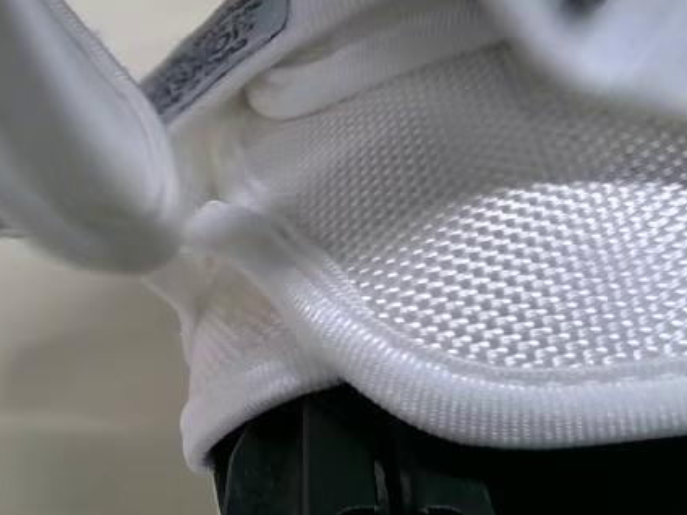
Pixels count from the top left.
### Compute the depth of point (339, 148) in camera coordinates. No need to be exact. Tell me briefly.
Point (339, 148) lies at roughly 8 centimetres from the camera.

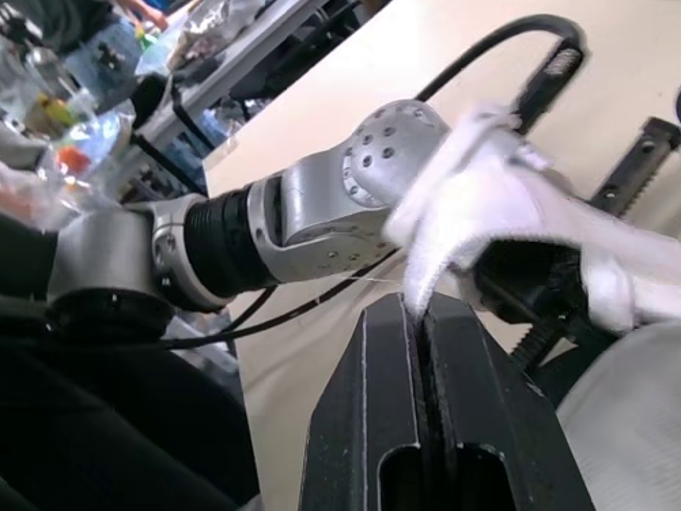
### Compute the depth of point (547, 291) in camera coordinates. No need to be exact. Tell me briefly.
Point (547, 291) lies at roughly 16 centimetres from the camera.

